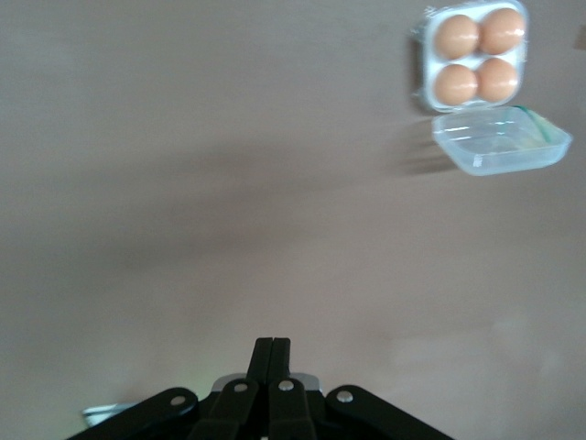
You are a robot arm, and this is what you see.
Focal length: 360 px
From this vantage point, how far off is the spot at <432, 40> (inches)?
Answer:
It's about 14.8 inches away.
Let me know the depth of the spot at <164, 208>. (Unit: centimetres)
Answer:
Somewhere near 45.8 centimetres.
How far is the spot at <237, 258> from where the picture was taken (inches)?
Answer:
About 19.4 inches.
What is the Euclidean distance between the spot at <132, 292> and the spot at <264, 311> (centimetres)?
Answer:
approx 19.2 centimetres
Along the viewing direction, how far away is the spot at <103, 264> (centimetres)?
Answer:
That's 48.7 centimetres.
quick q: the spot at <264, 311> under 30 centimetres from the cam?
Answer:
no
